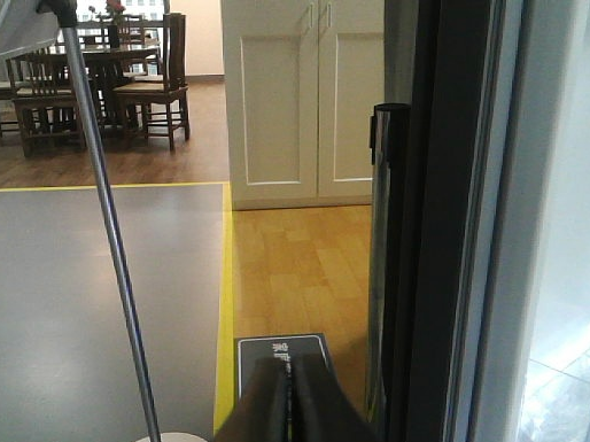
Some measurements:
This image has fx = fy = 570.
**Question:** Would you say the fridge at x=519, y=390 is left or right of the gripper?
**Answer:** Right.

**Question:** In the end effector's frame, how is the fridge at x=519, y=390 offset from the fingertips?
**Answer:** Right by 18.3 cm; down by 18.9 cm; forward by 26.4 cm.

